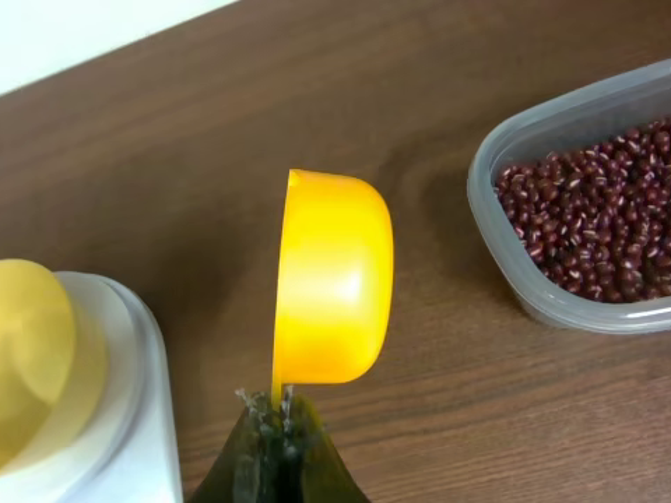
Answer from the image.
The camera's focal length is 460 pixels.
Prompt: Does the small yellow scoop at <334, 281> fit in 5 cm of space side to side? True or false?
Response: true

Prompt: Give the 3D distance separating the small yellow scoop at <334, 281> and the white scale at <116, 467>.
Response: 22 cm

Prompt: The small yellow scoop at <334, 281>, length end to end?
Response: 5 cm

